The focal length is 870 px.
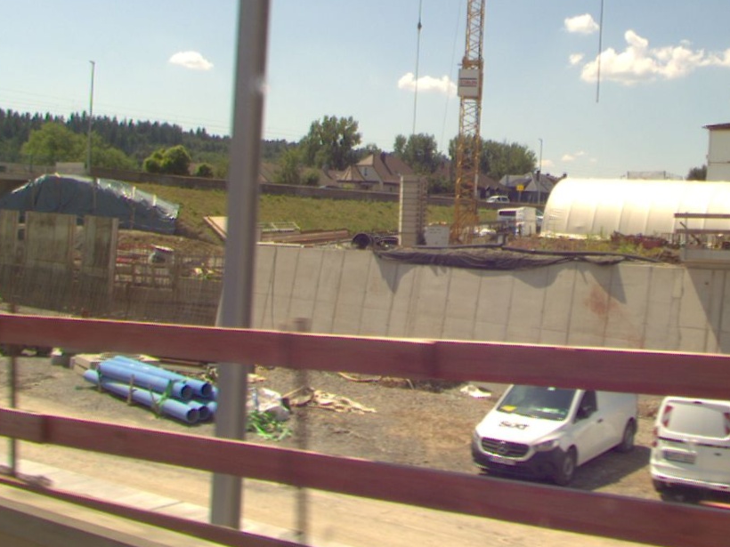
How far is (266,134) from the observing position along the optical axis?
8745 mm

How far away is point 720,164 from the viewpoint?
7387cm

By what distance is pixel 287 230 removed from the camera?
249 feet

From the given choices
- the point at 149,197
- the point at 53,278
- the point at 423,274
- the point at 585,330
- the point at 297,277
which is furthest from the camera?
the point at 149,197

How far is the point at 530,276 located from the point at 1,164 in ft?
161

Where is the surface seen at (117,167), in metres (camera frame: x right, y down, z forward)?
(-19.46, -8.16, 71.83)

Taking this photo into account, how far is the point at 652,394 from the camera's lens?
2695 centimetres

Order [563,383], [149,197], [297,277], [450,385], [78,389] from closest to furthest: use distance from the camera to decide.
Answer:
[563,383] → [78,389] → [450,385] → [297,277] → [149,197]

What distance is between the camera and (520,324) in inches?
1188

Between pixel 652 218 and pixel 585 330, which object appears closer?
pixel 585 330

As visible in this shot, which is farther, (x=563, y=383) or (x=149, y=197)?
(x=149, y=197)

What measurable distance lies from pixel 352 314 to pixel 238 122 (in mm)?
26018

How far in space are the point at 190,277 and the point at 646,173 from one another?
151 ft

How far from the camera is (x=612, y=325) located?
28126mm

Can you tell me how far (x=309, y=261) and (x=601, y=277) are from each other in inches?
502

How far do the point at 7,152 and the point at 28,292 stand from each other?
788 inches

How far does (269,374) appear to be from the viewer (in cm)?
2789

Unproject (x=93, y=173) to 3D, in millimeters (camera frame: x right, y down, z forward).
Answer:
(-20934, -7567, 70464)

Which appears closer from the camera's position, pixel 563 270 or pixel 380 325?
pixel 563 270

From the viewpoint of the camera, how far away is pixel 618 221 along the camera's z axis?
59979 mm

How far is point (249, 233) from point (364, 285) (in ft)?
84.3

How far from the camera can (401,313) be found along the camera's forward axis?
33.1 meters

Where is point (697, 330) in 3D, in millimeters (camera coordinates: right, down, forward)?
(10379, 1721, 26446)
